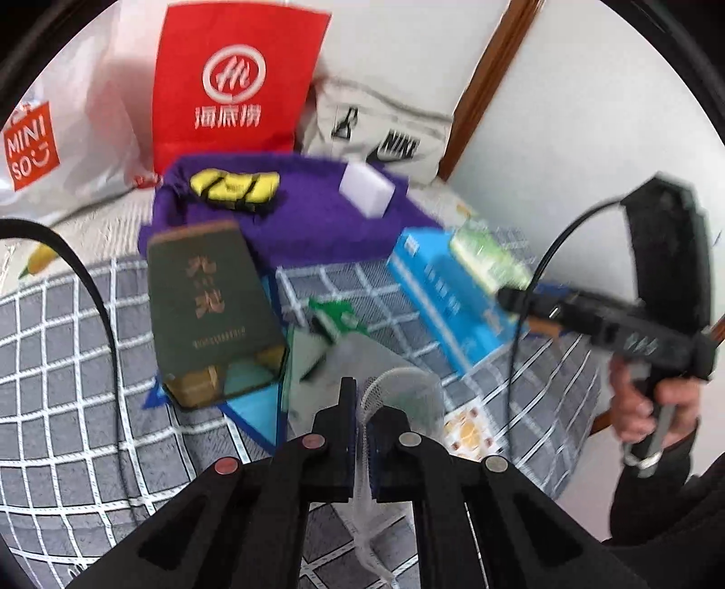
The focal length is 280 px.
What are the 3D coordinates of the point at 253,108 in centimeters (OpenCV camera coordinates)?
(-14.6, -29.0, 29.1)

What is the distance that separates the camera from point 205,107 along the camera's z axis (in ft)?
0.83

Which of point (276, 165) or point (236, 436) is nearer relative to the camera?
point (236, 436)

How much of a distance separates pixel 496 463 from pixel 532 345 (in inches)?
12.87

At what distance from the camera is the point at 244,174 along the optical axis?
339 millimetres

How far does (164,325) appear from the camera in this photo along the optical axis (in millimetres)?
131

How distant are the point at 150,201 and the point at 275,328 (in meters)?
0.29

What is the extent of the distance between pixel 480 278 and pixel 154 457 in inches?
9.72

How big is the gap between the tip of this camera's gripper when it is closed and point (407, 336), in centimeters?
14.9

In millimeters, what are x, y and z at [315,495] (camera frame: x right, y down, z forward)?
(-11, 48, 62)

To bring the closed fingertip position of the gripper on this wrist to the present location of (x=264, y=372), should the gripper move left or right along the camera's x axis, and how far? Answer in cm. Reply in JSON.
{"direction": "left", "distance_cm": 6.1}

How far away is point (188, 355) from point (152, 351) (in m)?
0.08

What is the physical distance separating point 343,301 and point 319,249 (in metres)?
0.06

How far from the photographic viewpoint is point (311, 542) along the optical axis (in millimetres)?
134

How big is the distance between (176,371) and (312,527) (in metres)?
0.13

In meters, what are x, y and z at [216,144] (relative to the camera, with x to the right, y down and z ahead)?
(-0.205, -0.247, 0.310)

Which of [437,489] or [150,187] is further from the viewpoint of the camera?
[150,187]

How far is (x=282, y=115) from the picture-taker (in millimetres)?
321

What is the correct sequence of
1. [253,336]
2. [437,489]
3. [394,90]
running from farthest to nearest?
1. [394,90]
2. [253,336]
3. [437,489]

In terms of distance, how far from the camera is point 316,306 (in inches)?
9.59

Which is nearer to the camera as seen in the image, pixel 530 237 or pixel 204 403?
pixel 204 403

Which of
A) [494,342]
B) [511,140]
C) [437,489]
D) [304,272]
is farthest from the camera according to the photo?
[511,140]

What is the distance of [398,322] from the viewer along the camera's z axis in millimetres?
278

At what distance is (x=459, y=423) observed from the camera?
8.60 inches

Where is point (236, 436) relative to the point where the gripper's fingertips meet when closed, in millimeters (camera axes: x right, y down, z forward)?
(-83, 48, 34)

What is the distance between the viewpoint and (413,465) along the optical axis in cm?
6.9

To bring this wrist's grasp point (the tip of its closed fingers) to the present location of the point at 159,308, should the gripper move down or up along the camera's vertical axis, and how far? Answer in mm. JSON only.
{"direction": "up", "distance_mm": 38}
